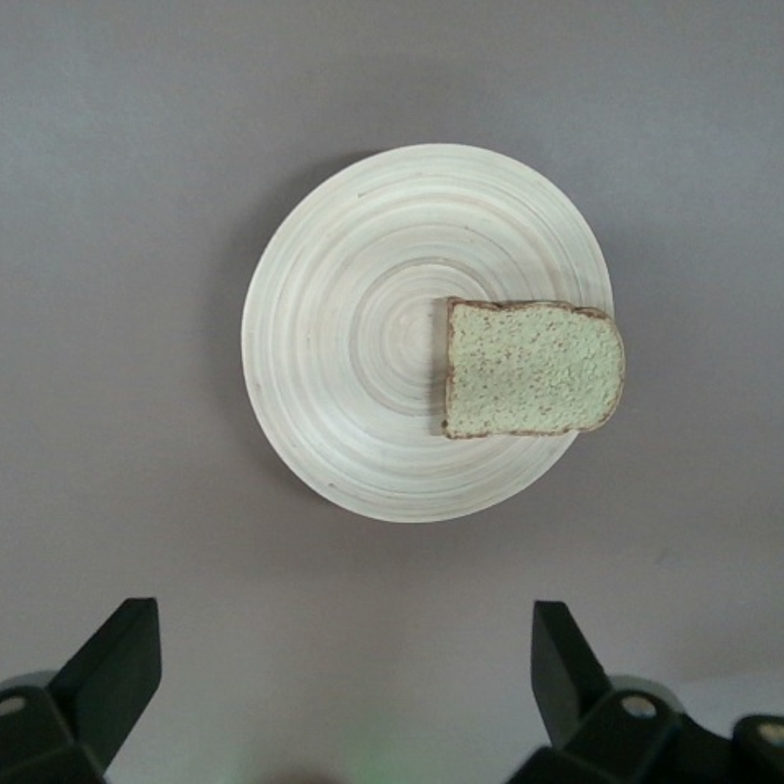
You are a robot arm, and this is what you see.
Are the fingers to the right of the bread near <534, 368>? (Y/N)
N
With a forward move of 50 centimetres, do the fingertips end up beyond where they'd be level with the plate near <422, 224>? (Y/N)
Y
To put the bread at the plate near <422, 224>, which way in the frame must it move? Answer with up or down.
Up
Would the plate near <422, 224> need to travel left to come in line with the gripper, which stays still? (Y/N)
Y
